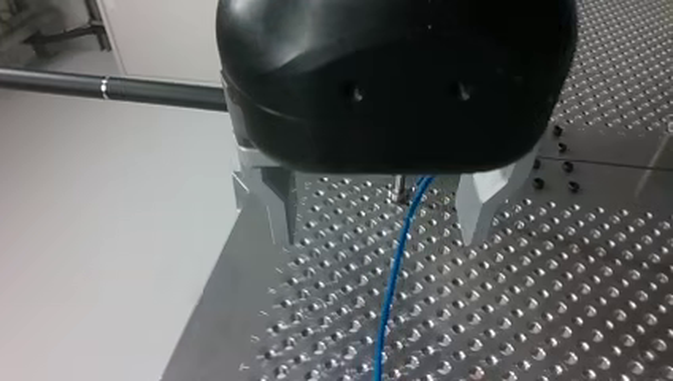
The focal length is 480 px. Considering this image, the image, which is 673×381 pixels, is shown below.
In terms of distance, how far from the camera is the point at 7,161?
5.300ft

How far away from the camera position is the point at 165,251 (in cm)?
134.4

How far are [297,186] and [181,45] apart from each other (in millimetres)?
1606

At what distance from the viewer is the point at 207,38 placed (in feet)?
5.882

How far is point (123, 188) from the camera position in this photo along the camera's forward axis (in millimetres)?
1519

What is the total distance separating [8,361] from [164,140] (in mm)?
838

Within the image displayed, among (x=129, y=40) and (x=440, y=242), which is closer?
(x=440, y=242)

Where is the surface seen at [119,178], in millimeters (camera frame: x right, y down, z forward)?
(-707, -73, 1551)

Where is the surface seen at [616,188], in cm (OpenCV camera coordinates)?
(24.9, -1.2, 43.7)

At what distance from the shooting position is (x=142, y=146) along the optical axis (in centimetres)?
166.6

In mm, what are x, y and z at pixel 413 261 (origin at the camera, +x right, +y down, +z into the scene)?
(56, 46, 371)

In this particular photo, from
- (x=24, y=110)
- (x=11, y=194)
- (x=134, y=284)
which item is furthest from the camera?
(x=24, y=110)

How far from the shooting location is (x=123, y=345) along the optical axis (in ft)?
3.750

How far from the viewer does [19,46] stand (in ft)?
6.427

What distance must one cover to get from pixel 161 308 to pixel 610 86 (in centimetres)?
108.0

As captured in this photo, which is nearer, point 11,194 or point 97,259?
point 97,259

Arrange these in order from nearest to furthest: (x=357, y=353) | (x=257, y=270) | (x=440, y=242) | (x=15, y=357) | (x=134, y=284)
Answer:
(x=357, y=353), (x=257, y=270), (x=440, y=242), (x=15, y=357), (x=134, y=284)

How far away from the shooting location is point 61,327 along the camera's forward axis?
117.4 centimetres

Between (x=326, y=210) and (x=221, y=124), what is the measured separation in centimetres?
144.5

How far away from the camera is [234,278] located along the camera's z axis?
1.172 feet

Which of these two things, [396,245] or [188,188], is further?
[188,188]

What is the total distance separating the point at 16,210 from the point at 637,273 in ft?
5.297

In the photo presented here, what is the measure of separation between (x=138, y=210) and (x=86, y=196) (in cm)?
19.0
